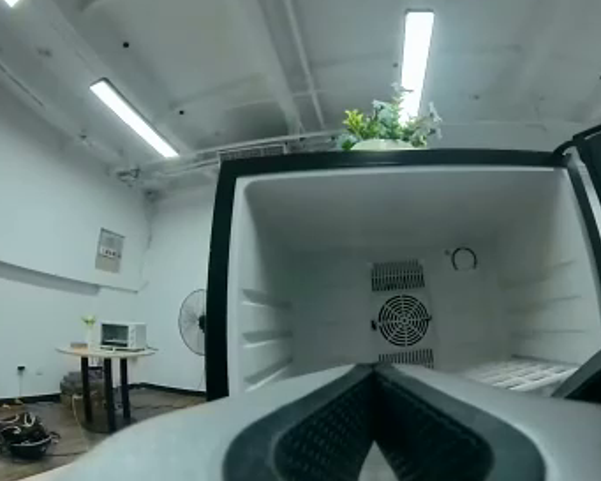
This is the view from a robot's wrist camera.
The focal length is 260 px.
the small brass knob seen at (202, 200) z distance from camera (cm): Not in view
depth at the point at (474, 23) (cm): 185
